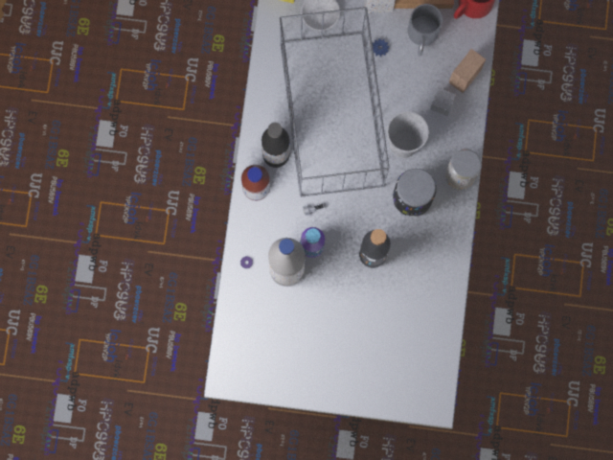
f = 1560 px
Estimate depth: the cup at pixel (406, 133).
Answer:
3.43 meters.
Estimate depth: the bowl at pixel (317, 19).
Answer:
3.47 meters.
Estimate depth: the bottle at pixel (312, 241).
Answer:
3.26 meters.
Estimate depth: the mug at pixel (424, 26).
Answer:
3.47 meters.
